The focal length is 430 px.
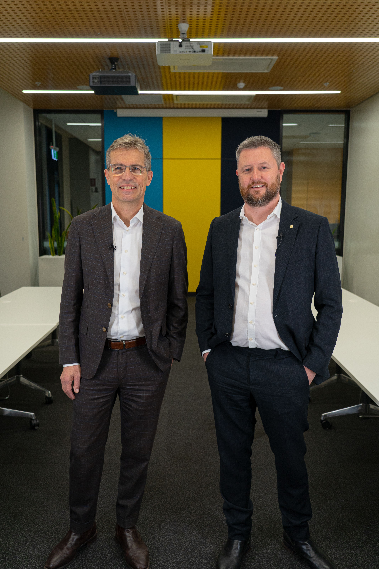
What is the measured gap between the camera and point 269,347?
1707 millimetres

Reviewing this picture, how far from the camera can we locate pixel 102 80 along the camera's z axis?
4.66m

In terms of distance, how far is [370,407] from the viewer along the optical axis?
123 inches

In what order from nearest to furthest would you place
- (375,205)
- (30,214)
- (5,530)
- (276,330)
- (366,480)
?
(276,330) → (5,530) → (366,480) → (375,205) → (30,214)

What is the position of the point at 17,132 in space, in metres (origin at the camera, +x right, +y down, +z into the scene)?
(-2.78, -2.45, 6.93)

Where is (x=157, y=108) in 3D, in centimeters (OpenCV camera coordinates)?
(-53, -296, 725)

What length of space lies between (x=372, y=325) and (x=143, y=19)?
330 centimetres

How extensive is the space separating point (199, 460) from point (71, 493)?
1037 mm

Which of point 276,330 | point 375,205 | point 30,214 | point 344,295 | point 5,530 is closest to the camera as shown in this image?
point 276,330

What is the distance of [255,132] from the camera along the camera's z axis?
749 cm

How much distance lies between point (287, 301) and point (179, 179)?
6313 millimetres

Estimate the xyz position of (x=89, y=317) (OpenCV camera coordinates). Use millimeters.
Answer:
(-411, 134, 1775)

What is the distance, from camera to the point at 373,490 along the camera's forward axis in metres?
2.41

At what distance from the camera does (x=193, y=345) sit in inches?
204

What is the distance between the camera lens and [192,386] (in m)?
3.89

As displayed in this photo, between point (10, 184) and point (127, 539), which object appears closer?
point (127, 539)

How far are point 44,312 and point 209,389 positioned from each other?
1.57 metres

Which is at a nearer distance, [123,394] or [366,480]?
[123,394]

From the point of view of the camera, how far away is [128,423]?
1875mm

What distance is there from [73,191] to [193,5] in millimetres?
4717

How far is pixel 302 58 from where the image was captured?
4.77 meters

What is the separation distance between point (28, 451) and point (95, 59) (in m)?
4.18
